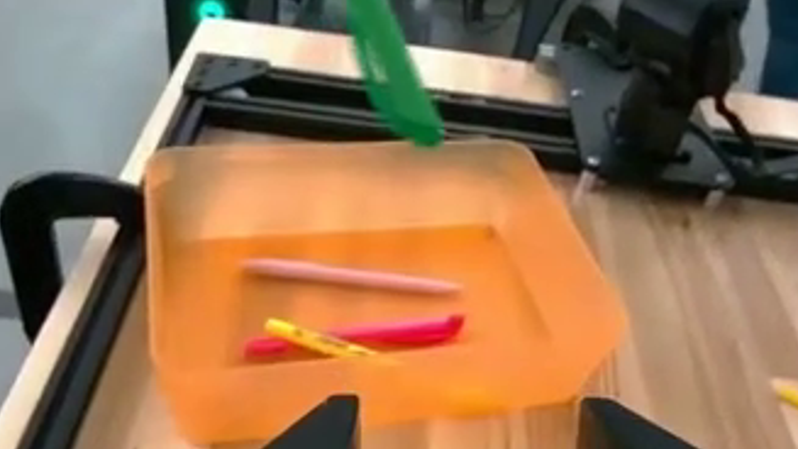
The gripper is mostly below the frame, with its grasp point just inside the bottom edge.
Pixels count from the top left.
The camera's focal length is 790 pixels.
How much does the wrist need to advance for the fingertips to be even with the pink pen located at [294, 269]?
39.2 centimetres
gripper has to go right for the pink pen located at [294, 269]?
no
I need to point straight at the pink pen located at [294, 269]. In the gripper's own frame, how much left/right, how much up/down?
8.7 centimetres to the left, then 10.2 centimetres down
